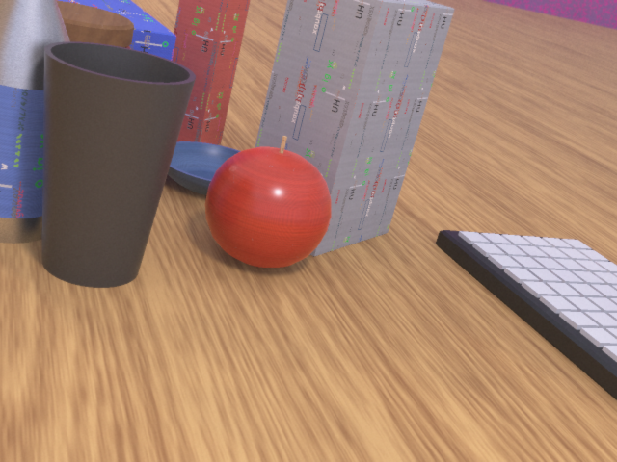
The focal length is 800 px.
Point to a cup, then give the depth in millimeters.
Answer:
(105,156), 378 millimeters

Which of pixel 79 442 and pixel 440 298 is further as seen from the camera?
pixel 440 298

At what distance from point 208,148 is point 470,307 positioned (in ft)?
0.79

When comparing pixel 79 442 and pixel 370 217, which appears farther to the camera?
pixel 370 217

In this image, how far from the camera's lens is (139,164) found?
1.268 ft

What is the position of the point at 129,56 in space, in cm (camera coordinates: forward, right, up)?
(42.6, -9.6, 9.4)

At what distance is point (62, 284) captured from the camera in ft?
1.34

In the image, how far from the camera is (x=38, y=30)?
1.315 ft

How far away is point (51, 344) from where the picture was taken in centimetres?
35.5

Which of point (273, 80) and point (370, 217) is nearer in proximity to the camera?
point (273, 80)

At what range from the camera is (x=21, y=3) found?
15.65 inches

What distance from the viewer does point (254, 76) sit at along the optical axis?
1007 mm

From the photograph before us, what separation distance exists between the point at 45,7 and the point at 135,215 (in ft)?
0.38

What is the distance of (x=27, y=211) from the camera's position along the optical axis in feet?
1.42

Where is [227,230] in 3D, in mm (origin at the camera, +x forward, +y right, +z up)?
(455, -46, 0)

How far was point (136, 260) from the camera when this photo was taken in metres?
0.42

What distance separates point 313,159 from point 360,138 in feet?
0.10

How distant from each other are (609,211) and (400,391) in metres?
0.49

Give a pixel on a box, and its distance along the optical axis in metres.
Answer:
[354,101], 0.481 metres
